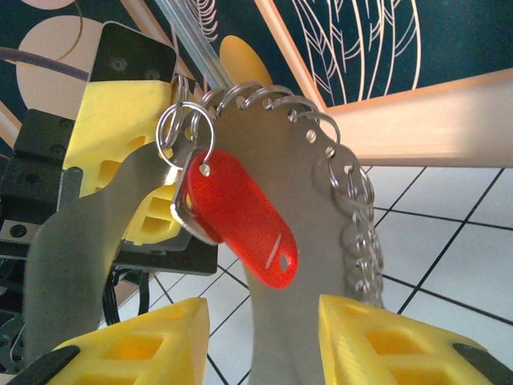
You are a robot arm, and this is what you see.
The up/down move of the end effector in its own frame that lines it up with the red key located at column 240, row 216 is three centimetres up.
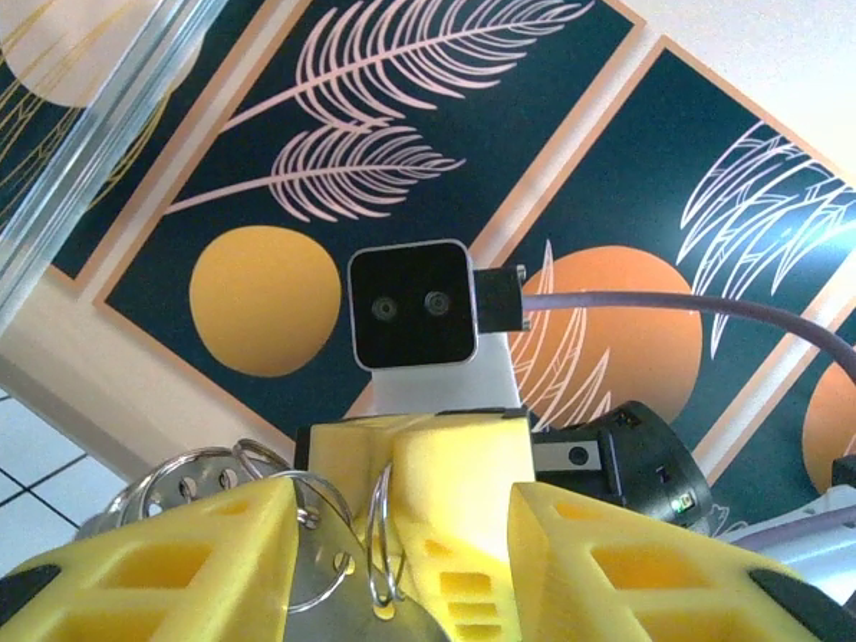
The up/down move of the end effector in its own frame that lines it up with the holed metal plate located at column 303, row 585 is two centimetres down.
